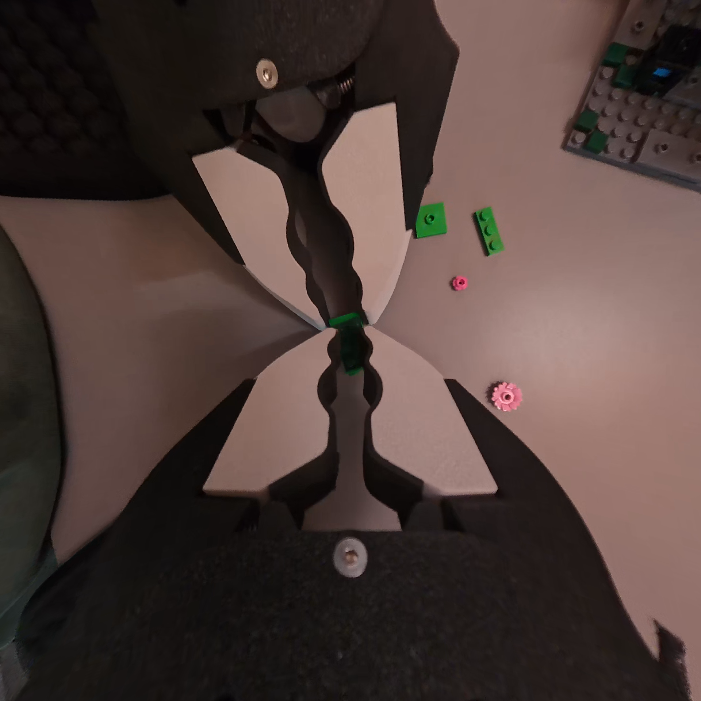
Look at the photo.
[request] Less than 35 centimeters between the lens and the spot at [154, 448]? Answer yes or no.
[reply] yes
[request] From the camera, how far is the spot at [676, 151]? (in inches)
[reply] About 5.5 inches.
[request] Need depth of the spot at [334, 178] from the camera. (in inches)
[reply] About 4.0 inches.
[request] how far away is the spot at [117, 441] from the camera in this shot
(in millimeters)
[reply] 183 millimeters or so.
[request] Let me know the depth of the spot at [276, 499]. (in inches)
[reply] It's 2.5 inches away.
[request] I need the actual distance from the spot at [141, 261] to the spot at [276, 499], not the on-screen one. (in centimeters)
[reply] About 17.9 centimeters, straight-line.
